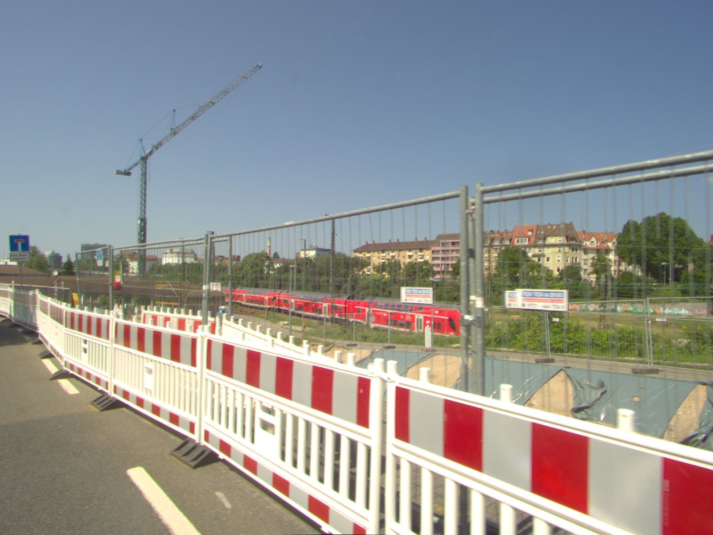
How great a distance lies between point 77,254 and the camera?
9.65 meters

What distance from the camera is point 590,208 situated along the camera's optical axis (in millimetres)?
2225

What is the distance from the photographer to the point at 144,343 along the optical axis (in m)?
4.63

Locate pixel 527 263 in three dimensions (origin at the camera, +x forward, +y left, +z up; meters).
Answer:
(2.28, -0.87, 0.02)

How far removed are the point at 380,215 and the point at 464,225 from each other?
2.14ft

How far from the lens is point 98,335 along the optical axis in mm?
5654

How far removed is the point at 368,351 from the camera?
920 inches

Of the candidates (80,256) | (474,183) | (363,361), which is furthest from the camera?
(363,361)

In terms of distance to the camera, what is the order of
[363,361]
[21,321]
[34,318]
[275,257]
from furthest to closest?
[363,361] > [21,321] > [34,318] > [275,257]

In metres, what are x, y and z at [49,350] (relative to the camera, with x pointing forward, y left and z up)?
(8.20, 5.97, -1.55)

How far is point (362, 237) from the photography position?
2988 mm

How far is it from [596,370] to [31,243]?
1984 cm

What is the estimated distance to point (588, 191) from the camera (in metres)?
2.18

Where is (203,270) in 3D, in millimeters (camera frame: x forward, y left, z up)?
(4857, 1725, -29)

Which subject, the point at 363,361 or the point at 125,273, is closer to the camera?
the point at 125,273

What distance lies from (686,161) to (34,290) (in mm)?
13017

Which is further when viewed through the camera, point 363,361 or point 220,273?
point 363,361

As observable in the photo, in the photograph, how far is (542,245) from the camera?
2181 mm

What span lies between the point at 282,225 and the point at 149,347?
6.79ft

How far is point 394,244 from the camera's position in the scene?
276 centimetres

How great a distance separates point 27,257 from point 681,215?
19.5 meters

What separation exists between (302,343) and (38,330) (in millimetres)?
18431

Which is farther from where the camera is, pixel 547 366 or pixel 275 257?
pixel 547 366
